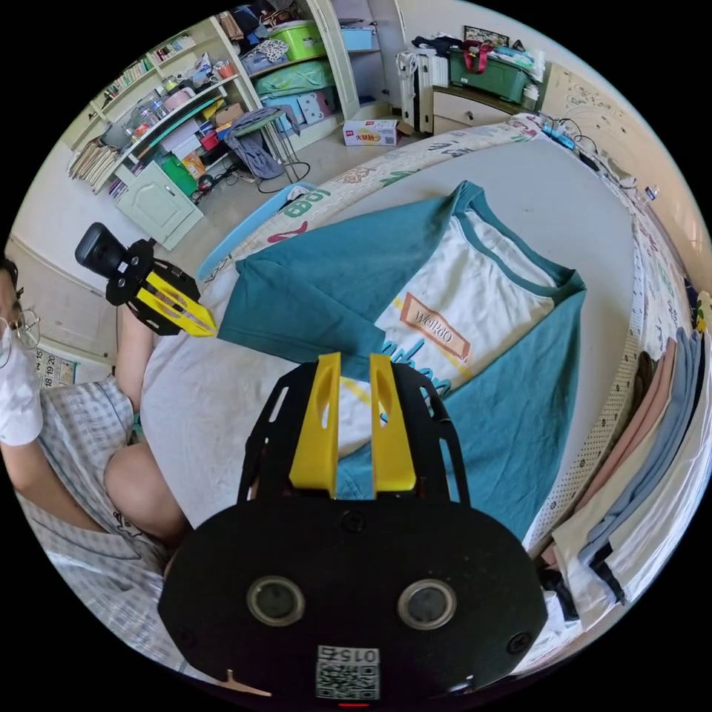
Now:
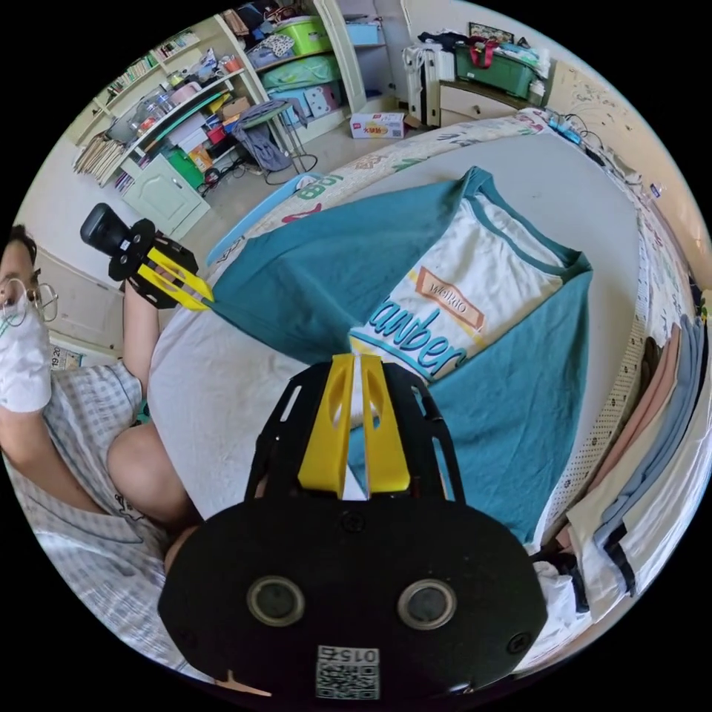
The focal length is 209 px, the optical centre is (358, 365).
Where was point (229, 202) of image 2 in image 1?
[223, 209]
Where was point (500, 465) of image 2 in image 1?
[482, 493]
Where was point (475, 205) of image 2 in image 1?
[465, 223]
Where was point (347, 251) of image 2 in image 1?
[332, 276]
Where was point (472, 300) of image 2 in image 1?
[458, 328]
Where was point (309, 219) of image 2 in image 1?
[295, 239]
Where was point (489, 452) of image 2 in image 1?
[471, 480]
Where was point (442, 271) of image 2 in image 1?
[428, 298]
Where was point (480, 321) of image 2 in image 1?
[466, 351]
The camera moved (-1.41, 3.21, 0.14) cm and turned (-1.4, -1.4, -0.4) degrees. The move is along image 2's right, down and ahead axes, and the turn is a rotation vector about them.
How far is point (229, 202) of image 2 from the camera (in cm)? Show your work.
In image 1: (223, 209)
Lens distortion: too large to triangulate
Depth by eye ≈ 138.1 cm
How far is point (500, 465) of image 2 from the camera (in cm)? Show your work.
In image 1: (482, 493)
Lens distortion: too large to triangulate
Depth by eye ≈ 20.0 cm
